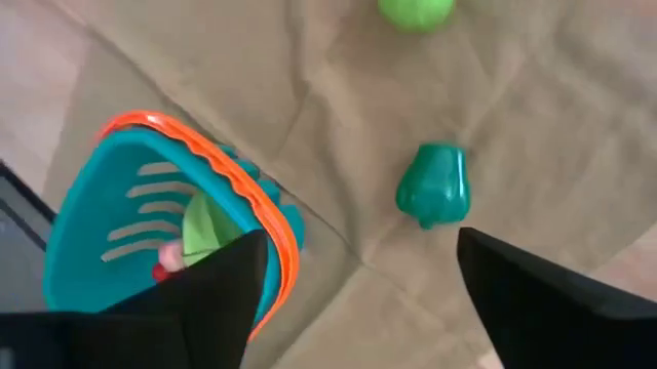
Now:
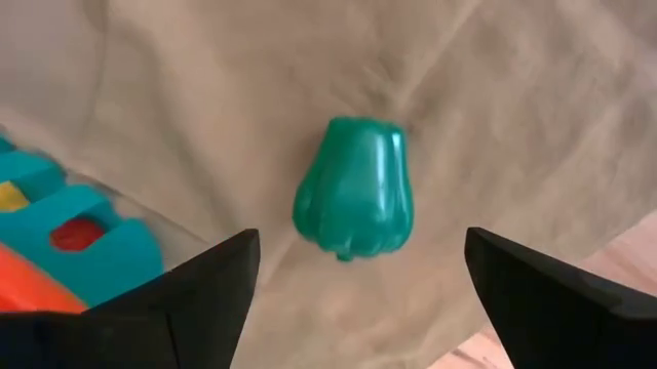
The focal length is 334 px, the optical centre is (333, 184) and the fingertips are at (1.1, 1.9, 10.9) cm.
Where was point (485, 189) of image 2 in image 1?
[523, 194]
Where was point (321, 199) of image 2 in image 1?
[412, 189]
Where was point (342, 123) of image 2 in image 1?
[426, 146]
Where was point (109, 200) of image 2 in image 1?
[279, 192]
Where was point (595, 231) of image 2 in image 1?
[618, 233]
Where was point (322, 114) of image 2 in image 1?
[416, 143]
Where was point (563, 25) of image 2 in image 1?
[567, 92]
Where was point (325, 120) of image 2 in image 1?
[417, 145]
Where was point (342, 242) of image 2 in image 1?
[423, 212]
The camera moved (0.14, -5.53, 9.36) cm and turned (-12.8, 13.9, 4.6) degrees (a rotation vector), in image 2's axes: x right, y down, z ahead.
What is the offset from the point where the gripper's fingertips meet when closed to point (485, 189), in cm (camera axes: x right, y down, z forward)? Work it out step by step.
In image 1: (523, 194)
Lens distortion: small
Corrected for the turn = (523, 194) rotated by (12.8, -13.9, -4.6) degrees = (427, 110)
Shift in y = 110 - 189 = -79 px
Pixels from centre = 110 - 184 = -74 px
Depth = (focal length · move down - pixels from centre · move ahead) / shift = (334 · (-5.53) - (-74) · 9.36) / (-79) = (-1847.02 - (-692.64)) / (-79) = -1154.38 / (-79) = 14.6 cm
Right of the camera = (x - centre x) · depth / focal length = (485 - 333) · 14.6 / 334 = 6.6 cm
Down from the camera = (y - centre y) · depth / focal length = (189 - 184) · 14.6 / 334 = 0.2 cm
From the fingertips = (right, down, depth) - fingertips = (6.6, 0.2, 14.6) - (1.1, 1.9, 10.9) = (5.5, -1.7, 3.7) cm
Between the fingers? no
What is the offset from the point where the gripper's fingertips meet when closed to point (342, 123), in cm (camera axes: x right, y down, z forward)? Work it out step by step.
In image 1: (426, 146)
Lens distortion: small
Corrected for the turn = (426, 146) rotated by (12.8, -13.9, -4.6) degrees = (339, 65)
Shift in y = 65 - 123 = -58 px
Pixels from centre = 65 - 184 = -119 px
Depth = (focal length · move down - pixels from centre · move ahead) / shift = (334 · (-5.53) - (-119) · 9.36) / (-58) = (-1847.02 - (-1113.84)) / (-58) = -733.18 / (-58) = 12.6 cm
Right of the camera = (x - centre x) · depth / focal length = (342 - 333) · 12.6 / 334 = 0.3 cm
Down from the camera = (y - centre y) · depth / focal length = (123 - 184) · 12.6 / 334 = -2.3 cm
From the fingertips = (right, down, depth) - fingertips = (0.3, -2.3, 12.6) - (1.1, 1.9, 10.9) = (-0.8, -4.2, 1.7) cm
Between the fingers? no
